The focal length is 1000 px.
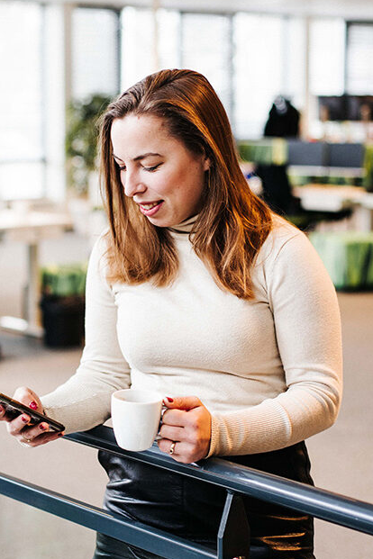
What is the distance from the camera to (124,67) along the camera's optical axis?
44.2 feet

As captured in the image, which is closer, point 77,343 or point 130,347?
point 130,347

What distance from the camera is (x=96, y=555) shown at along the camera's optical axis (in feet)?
5.27

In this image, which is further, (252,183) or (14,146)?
(14,146)

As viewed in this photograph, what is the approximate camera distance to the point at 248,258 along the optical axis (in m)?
1.54

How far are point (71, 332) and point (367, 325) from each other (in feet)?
6.97

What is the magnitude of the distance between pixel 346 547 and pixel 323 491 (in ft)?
7.42

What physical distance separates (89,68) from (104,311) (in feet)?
38.2

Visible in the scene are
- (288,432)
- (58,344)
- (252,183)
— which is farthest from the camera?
(252,183)

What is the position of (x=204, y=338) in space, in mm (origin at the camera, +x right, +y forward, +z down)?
(27, 1554, 91)

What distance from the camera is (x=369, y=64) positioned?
15.7m

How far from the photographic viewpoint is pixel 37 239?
6529 millimetres

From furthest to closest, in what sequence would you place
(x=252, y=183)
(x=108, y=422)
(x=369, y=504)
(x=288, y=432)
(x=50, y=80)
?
(x=50, y=80) > (x=252, y=183) > (x=108, y=422) > (x=288, y=432) > (x=369, y=504)

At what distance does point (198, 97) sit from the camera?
156 cm

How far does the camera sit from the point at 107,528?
4.68ft

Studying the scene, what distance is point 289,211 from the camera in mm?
9465

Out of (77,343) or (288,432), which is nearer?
(288,432)

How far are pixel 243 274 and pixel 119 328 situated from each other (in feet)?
0.87

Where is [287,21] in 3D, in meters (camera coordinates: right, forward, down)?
(1.52, 14.99, -3.88)

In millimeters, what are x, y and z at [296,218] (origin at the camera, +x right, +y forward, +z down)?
(1074, 9748, -596)

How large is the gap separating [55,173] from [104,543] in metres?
11.7

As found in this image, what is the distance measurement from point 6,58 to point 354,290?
6.06 m

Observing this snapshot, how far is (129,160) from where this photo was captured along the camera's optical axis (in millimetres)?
1571
